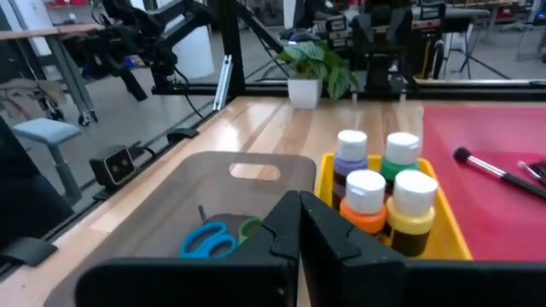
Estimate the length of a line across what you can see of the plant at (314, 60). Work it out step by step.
Real size ≈ 14.6 cm
Edges: (293, 45), (349, 85)
Size in pixels = √((349 − 293)² + (85 − 45)²) = 69 px
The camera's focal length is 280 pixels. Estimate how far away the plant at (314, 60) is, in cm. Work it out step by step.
Depth = focal length × real size / size in pixels = 280 × 14.6 / 69 = 59.2 cm
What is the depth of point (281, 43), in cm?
64.9
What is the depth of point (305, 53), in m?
0.549
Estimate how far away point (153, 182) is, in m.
0.410
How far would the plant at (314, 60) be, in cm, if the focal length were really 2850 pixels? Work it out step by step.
Depth = focal length × real size / size in pixels = 2850 × 14.6 / 69 = 603.0 cm
